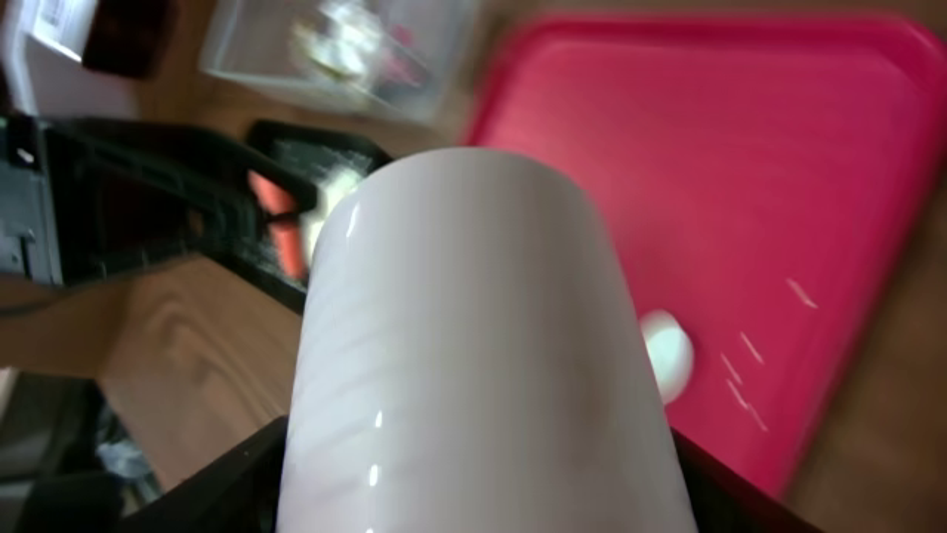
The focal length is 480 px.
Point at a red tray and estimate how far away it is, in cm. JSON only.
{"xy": [742, 131], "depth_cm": 30.0}
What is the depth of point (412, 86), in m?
0.427
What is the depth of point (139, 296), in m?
0.792
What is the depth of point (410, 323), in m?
0.069
